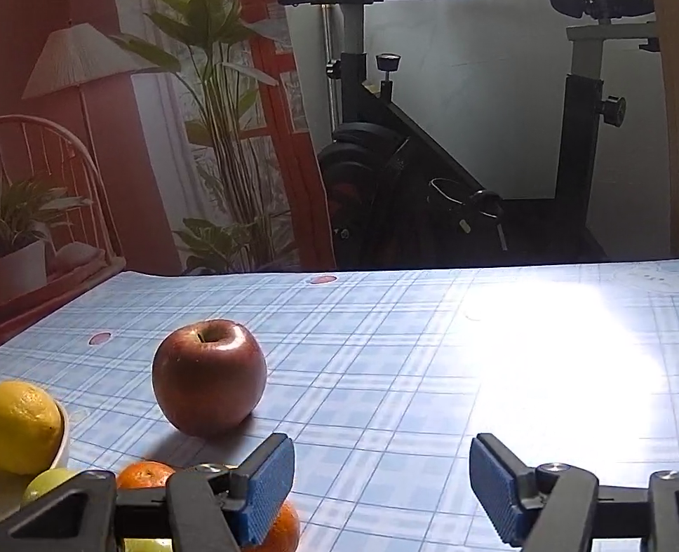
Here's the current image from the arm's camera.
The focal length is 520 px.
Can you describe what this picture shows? An open gripper reaches over a table with a blue and white plaid cover and several fruits on it, with an exercise bike and a printed scene of plants and a lamp behind.
How far is the blue checked cloth @ (661,384) from me, looking through this camera in centimetres? 24 cm
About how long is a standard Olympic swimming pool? 50 metres
Give me the range from the camera to the spot at pixel (670,99). Answer in centimetres. 43 cm
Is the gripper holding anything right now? No, its jaws are open with nothing gripped between them.
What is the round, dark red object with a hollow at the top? An apple
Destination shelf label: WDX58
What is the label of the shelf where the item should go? WDX58
Length of the straight line joining the blue checked cloth @ (661,384) and the spot at pixel (281,322) in centimetres? 28 cm
Okay, how far behind the spot at pixel (585,398) does the spot at pixel (400,198) sit in centimetres? 98 cm
